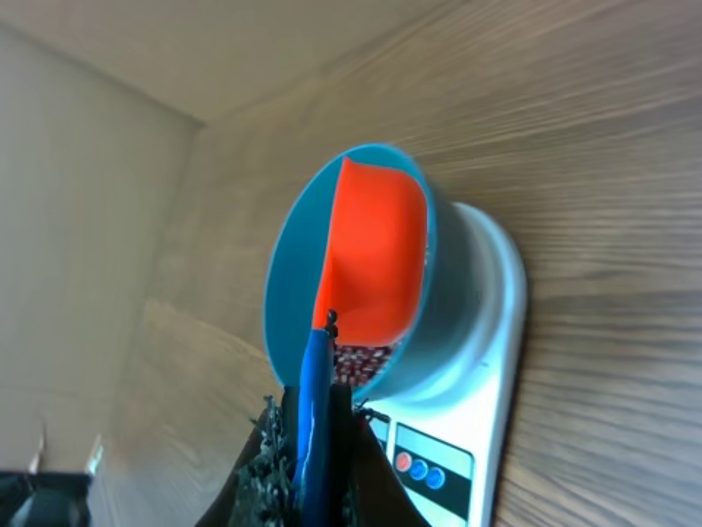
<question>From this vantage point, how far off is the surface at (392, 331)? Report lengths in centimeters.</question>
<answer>15.2 centimeters</answer>
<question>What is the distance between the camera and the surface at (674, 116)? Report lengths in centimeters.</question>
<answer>27.0 centimeters</answer>
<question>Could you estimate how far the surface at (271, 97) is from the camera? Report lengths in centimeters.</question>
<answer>73.8 centimeters</answer>
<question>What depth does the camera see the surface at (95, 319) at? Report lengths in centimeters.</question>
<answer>94.0 centimeters</answer>
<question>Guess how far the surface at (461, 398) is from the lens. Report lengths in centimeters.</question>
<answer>29.6 centimeters</answer>
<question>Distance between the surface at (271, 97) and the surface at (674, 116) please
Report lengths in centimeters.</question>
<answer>58.6 centimeters</answer>
